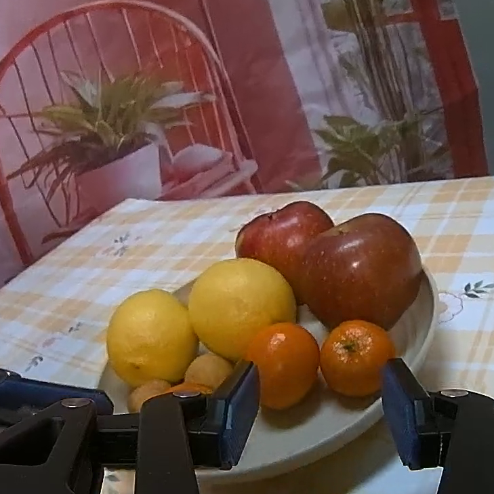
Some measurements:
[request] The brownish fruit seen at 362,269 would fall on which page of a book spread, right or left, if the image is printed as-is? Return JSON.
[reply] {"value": "right"}
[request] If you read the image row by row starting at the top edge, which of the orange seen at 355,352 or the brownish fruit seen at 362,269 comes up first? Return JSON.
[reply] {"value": "the brownish fruit"}
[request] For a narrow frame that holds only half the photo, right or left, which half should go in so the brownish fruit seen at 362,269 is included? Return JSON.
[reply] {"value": "right"}
